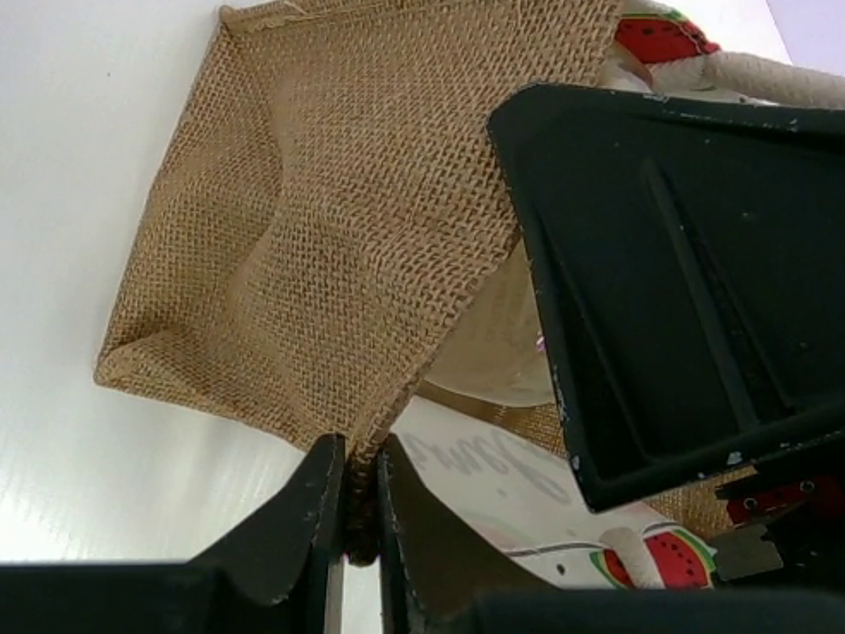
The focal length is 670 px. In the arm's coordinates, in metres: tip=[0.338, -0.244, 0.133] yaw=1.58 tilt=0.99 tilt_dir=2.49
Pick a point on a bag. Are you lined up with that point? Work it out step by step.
Bag: pixel (310, 227)
Going straight down, the gripper lands at: (259, 422)
Offset right in the picture ≈ 0.004 m
Offset up in the picture ≈ 0.050 m
Picture right, in the arm's axes = (cos(yaw), sin(yaw)) = (cos(1.58), sin(1.58)) = (-0.009, 1.000)
Picture up, in the arm's axes = (-sin(yaw), cos(yaw)) = (-1.000, -0.009)
Move = offset right × picture right + offset up × picture up = 0.004 × (-0.009, 1.000) + 0.050 × (-1.000, -0.009) = (-0.050, 0.004) m
Goal = tip + move = (0.338, -0.244) + (-0.050, 0.004) = (0.288, -0.240) m
Length of the move = √((-0.050)² + 0.004²) = 0.050 m
Lined up (within 0.02 m)? 0.050 ≥ 0.02, so no
